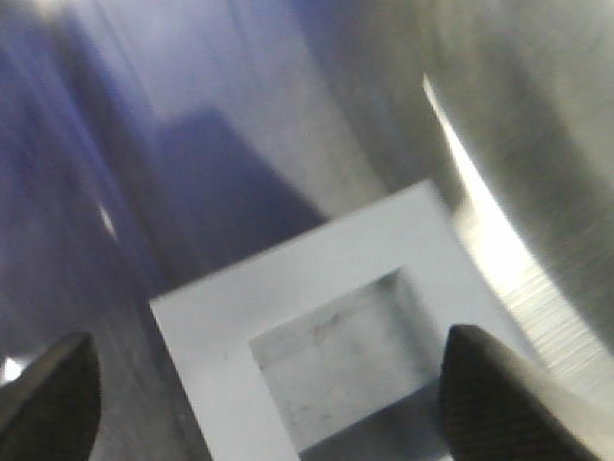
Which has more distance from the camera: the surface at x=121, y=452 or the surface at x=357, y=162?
surface at x=357, y=162
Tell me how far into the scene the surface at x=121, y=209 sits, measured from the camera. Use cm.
24.6
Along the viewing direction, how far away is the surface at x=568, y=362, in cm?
25.7
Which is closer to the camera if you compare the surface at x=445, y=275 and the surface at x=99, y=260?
surface at x=445, y=275
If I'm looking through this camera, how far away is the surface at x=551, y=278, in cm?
26.5
